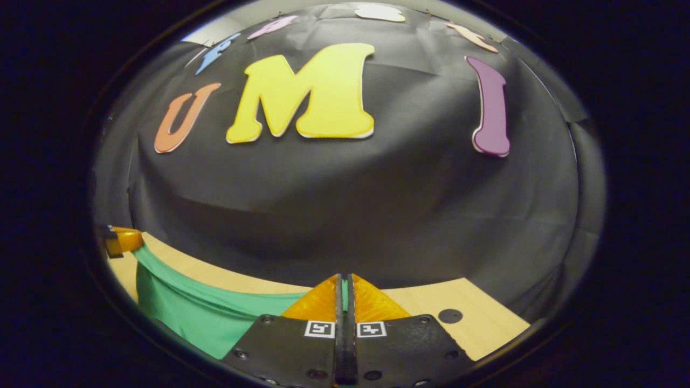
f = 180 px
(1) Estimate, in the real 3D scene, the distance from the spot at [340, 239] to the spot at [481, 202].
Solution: About 12.8 in.
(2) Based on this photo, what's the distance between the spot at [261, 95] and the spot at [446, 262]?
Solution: About 24.8 in.
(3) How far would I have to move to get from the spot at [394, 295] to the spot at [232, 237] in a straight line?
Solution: About 16.1 in.
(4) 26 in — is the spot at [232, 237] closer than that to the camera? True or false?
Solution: True.
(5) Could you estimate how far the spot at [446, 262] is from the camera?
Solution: About 13.2 in.
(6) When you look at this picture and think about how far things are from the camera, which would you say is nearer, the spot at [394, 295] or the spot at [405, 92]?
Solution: The spot at [405, 92].
